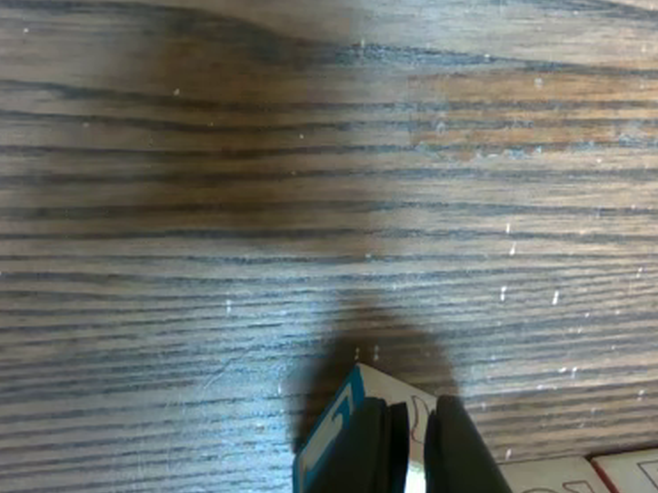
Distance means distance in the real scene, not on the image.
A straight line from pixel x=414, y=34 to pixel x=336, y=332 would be 6 cm long.
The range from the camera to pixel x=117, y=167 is 11 cm.
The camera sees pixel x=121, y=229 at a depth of 12 cm.
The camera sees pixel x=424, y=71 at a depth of 11 cm.
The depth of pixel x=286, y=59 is 11 cm.
